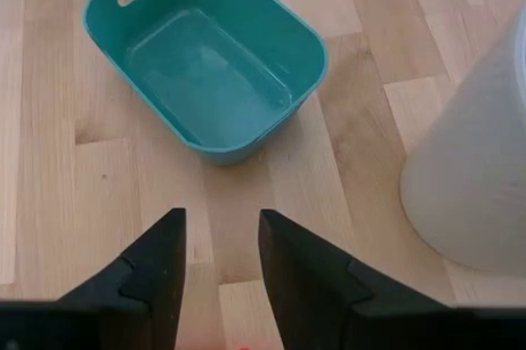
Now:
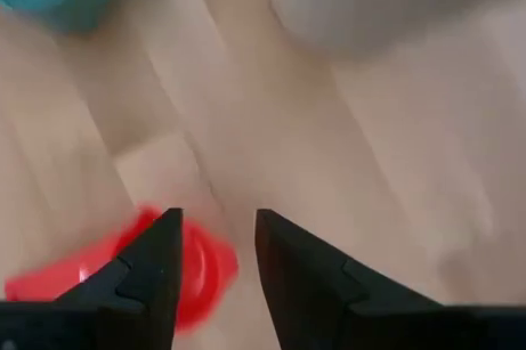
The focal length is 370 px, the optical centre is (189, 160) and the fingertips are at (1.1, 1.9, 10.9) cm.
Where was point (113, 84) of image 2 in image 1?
[238, 216]
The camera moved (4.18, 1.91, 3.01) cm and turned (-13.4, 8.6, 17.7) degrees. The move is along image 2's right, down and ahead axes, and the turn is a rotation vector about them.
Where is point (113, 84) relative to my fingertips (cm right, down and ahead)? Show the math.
Same point in image 1: (238, 216)
Lens distortion: small
With the camera's turn undone = (238, 216) rotated by (13.4, -8.6, -17.7) degrees = (184, 121)
Disparity in x = 184 - 113 = 71 px
Pixels from centre = 184 - 189 = -5 px
Depth = (focal length * move right - pixels from centre * move ahead) / disparity = (370 * 4.18 - (-5) * 3.01) / 71 = (1546.6 - (-15.05)) / 71 = 1561.65 / 71 = 22.0 cm
Right of the camera = (x - centre x) * depth / focal length = (113 - 189) * 22.0 / 370 = -4.5 cm
Down from the camera = (y - centre y) * depth / focal length = (84 - 160) * 22.0 / 370 = -4.5 cm
Offset = (right, down, depth) - fingertips = (-4.5, -4.5, 22.0) - (1.1, 1.9, 10.9) = (-5.6, -6.4, 11.1) cm
Between the fingers? no
